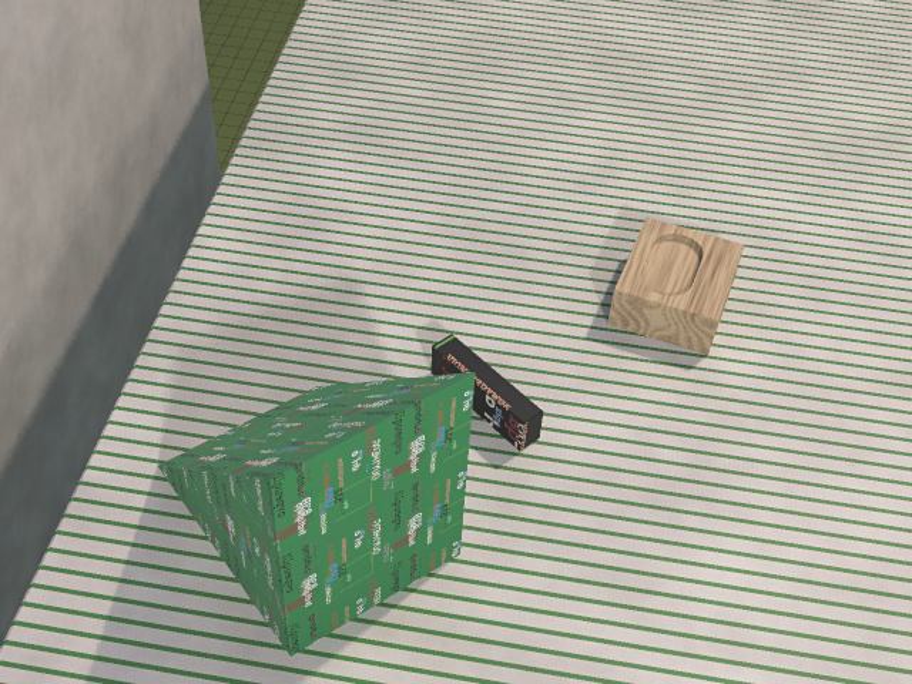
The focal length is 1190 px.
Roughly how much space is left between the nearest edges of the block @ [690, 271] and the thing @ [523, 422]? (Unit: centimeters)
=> 8.6
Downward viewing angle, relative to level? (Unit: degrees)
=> 47
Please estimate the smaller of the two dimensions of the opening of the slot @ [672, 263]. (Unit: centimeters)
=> 2.9
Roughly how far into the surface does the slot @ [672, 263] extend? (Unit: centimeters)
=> 0.4
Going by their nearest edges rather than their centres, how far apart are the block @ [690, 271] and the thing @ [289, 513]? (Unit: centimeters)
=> 15.6
